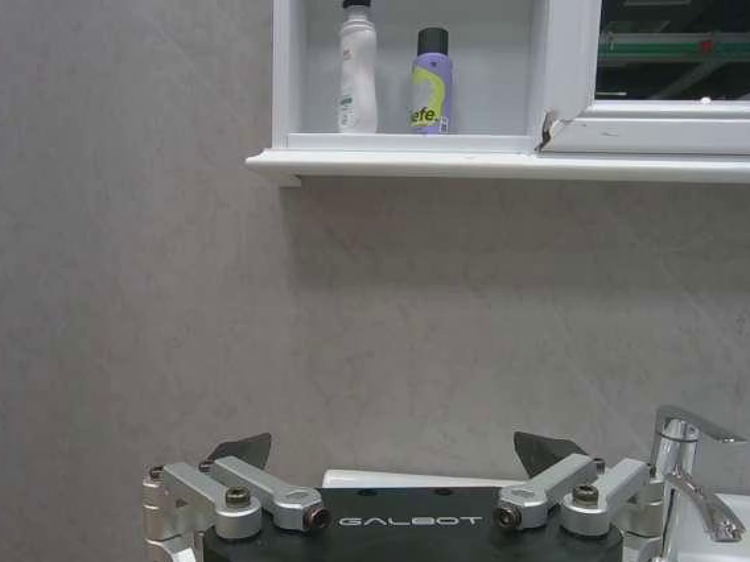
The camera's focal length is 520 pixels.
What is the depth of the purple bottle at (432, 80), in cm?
56.0
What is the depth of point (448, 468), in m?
0.656
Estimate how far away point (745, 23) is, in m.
0.525
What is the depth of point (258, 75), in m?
0.625
